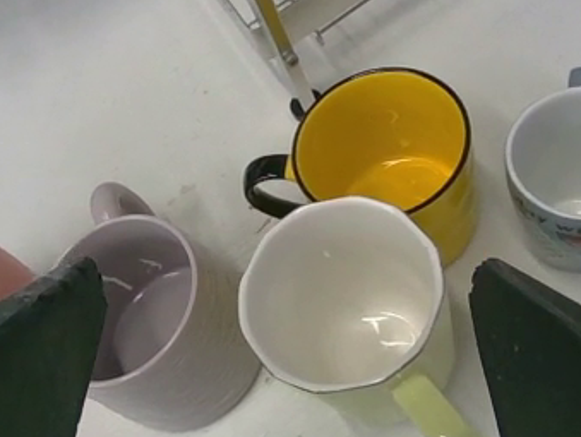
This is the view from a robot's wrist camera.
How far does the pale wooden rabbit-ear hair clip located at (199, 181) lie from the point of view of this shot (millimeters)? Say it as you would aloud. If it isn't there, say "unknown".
unknown

Where in the image can you see the pale green cup? If it isn't there, say "unknown".
(347, 295)

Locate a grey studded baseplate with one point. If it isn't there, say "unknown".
unknown

